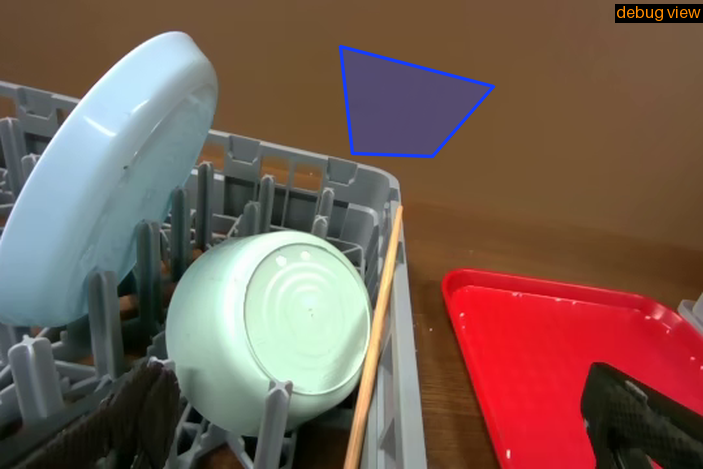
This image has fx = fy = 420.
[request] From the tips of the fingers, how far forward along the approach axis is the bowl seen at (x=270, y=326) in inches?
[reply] 4 inches.
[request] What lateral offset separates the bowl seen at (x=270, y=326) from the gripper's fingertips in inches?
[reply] 2 inches to the left.
